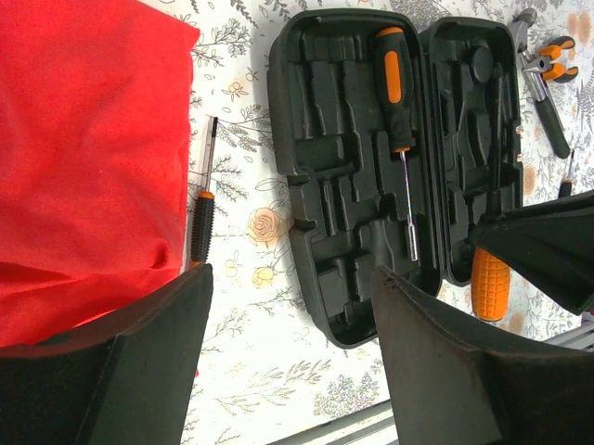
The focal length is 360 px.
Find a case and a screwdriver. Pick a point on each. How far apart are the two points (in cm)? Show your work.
Case: at (345, 178), depth ≈ 27.7 cm
Screwdriver: at (393, 59), depth ≈ 28.2 cm
Gap across the image ≈ 10.2 cm
Depth gap = 28.2 - 27.7 = 0.5 cm
Distance = √(gap across the image² + depth gap²) = √(10.2² + 0.5²) = 10.2 cm
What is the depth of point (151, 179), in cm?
18.4
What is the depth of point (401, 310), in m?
0.108
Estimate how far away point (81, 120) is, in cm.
17.5
